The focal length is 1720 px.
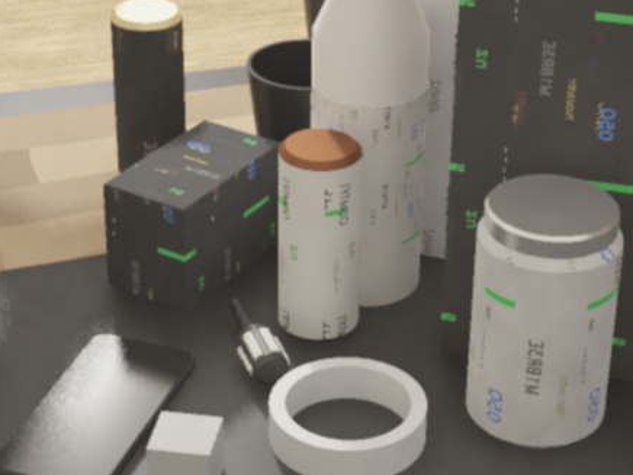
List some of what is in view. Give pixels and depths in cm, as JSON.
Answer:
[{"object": "screwdriver", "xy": [259, 347], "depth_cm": 108.3}, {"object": "block", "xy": [185, 458], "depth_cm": 97.1}, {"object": "can", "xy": [320, 234], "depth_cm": 108.6}]

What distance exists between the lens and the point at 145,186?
1.146 meters

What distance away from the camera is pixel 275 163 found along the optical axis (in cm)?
120.5

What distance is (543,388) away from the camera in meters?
1.005

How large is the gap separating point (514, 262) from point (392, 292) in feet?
0.682

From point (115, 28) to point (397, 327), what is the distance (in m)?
0.310

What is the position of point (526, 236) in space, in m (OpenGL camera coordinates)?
(0.118, 0.001, -0.963)

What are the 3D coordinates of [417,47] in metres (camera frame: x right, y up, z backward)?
(0.064, 0.120, -1.087)

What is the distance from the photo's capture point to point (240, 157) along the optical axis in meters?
1.183

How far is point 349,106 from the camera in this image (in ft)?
3.599

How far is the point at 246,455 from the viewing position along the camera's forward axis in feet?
3.369

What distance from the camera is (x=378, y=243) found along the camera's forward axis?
114.5 cm

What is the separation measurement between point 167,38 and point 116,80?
0.054 meters

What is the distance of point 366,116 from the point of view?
3.601ft

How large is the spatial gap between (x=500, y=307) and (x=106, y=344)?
27.0 centimetres
